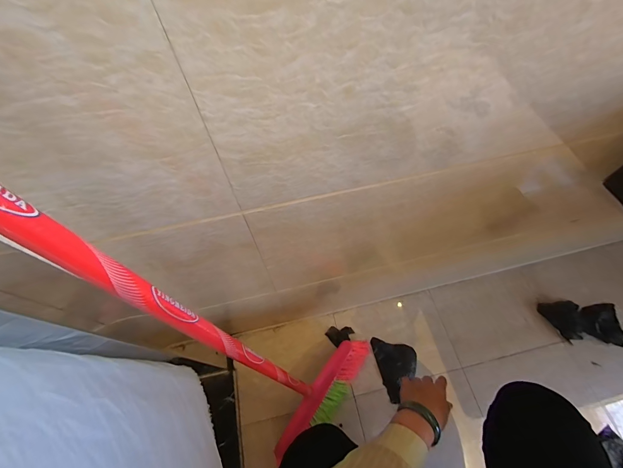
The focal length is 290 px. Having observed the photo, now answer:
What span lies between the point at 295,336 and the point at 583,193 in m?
0.729

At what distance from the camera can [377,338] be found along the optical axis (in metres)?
0.780

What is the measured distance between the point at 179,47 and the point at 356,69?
0.122 metres

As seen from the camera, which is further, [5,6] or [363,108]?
[363,108]

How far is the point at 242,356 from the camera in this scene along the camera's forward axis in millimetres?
371

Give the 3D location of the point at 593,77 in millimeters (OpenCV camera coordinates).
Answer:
(279, -154, 284)

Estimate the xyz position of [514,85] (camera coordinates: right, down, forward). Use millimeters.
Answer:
(186, -136, 263)

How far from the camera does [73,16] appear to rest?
15.3 cm

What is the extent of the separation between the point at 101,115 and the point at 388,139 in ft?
0.786

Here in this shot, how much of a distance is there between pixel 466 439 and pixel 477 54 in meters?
0.795

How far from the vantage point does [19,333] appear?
0.910ft

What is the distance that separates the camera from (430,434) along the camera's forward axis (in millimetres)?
412

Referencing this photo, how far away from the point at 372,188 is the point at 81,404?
36.2cm

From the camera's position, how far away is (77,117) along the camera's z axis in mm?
198

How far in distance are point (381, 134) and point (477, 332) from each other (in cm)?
73.8

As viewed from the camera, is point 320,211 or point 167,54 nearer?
point 167,54

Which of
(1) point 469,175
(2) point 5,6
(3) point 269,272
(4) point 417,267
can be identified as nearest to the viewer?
(2) point 5,6

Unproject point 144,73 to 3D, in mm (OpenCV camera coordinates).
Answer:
(-107, -103, 185)

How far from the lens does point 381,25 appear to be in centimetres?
19.4

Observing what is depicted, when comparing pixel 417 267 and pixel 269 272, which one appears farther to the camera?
pixel 417 267

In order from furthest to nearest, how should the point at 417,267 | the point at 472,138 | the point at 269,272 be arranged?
1. the point at 417,267
2. the point at 269,272
3. the point at 472,138

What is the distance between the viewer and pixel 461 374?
29.15 inches

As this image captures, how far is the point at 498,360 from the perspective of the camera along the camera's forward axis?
29.72 inches
